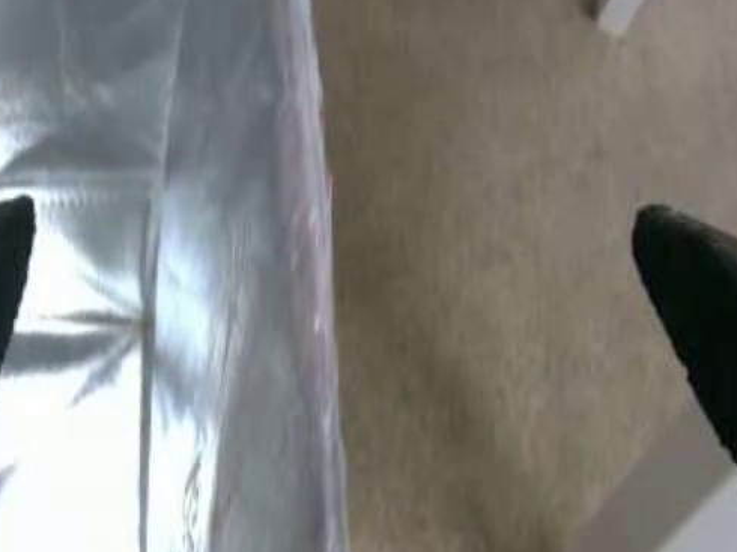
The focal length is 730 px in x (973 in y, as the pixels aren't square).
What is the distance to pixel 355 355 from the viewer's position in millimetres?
464

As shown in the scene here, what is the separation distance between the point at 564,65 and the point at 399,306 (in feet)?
1.074

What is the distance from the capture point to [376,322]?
1.578 feet

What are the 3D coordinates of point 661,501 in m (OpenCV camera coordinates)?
(0.112, 0.065, 0.309)

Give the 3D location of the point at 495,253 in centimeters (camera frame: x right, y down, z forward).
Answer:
(9.0, -1.3, 55.3)

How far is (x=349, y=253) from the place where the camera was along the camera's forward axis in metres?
0.506

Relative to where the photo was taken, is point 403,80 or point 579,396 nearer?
point 579,396

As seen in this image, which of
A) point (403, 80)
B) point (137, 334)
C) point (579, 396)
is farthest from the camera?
point (403, 80)

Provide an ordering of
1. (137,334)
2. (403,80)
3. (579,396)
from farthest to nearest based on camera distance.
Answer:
(403,80) > (579,396) > (137,334)

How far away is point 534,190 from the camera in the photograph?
1.995ft

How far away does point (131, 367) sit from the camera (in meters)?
0.402

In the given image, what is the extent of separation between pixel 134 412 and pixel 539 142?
0.399 metres

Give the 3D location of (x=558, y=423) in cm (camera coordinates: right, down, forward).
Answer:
(11.8, 6.9, 49.0)

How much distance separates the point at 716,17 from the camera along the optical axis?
2.869 feet

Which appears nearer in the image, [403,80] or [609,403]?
[609,403]

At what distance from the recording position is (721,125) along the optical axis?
2.460ft

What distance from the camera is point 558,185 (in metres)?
0.621

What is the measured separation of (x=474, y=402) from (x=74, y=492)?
0.244 m

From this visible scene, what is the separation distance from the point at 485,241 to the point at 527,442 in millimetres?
127

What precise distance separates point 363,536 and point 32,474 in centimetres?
17.5

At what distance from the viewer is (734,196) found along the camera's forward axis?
2.265ft

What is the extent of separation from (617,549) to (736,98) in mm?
571

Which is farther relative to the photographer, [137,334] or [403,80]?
[403,80]
